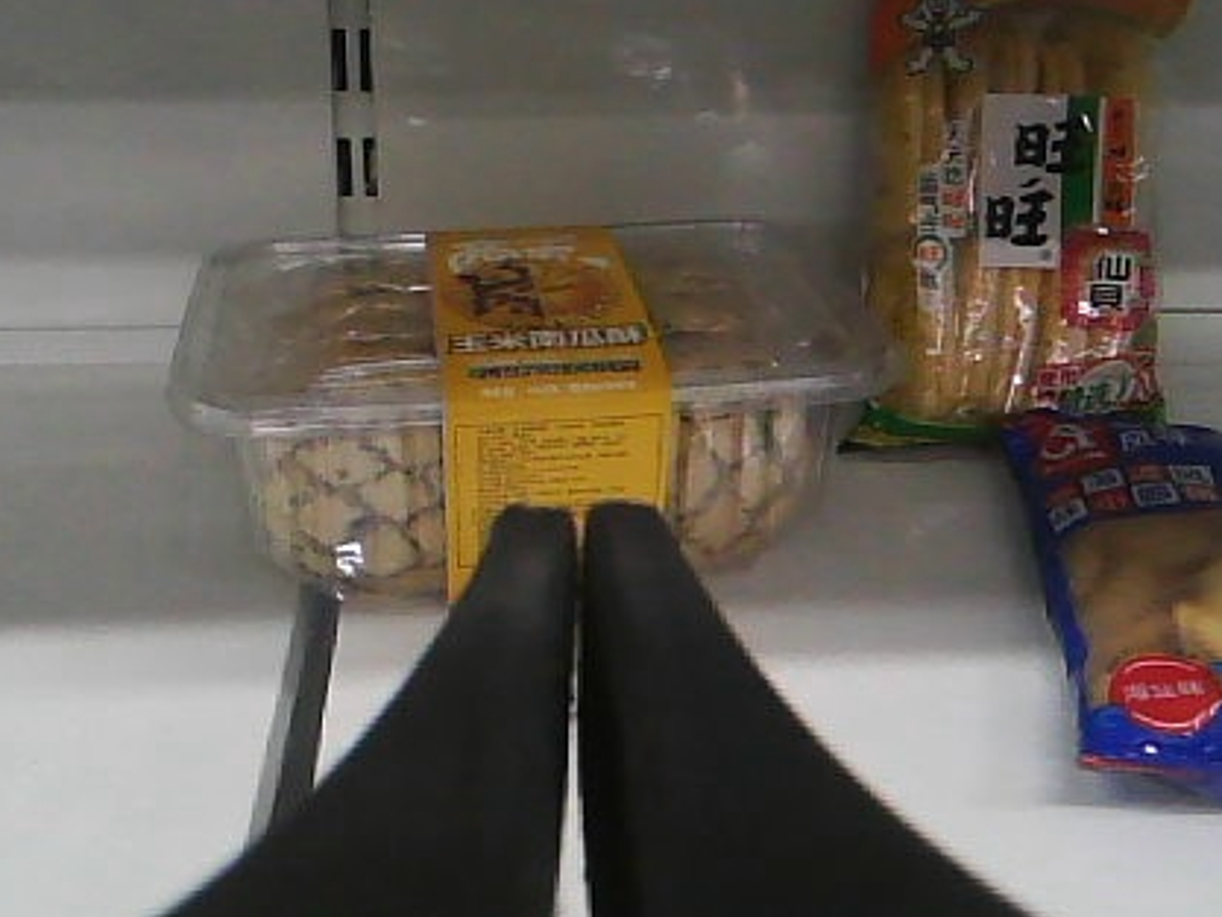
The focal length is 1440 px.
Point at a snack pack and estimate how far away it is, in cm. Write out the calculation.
Pixel: (1009, 244)
Edges: (875, 198), (1145, 213)
Size in the image = sqrt((1145 - 875)^2 + (213 - 198)^2) = 270 px
Actual size ≈ 10.5 cm
Depth = focal length * actual size / size in the image = 1440 * 10.5 / 270 = 56.0 cm
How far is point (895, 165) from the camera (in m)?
0.595
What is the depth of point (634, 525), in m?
0.112
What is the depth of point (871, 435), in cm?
59.8
